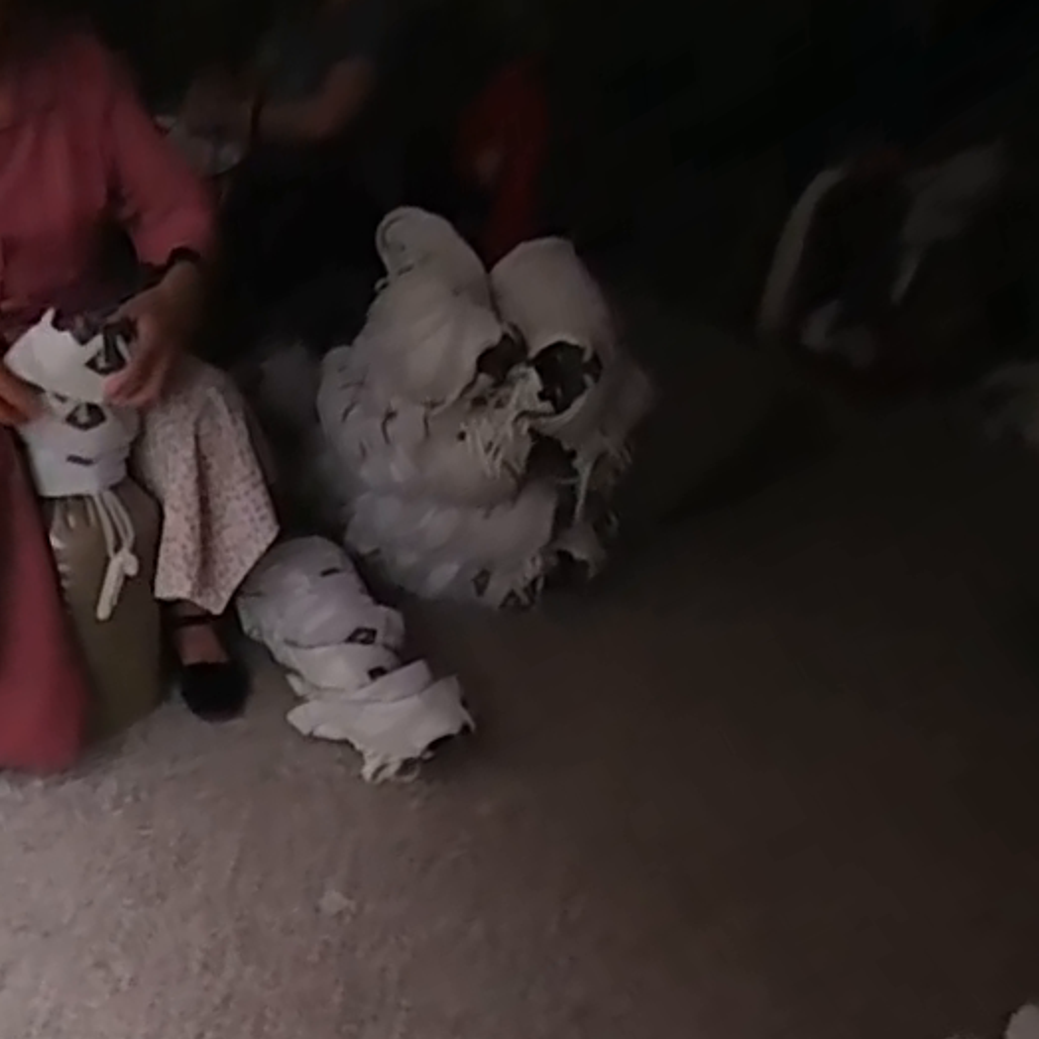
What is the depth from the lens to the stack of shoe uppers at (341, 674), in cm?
154.4
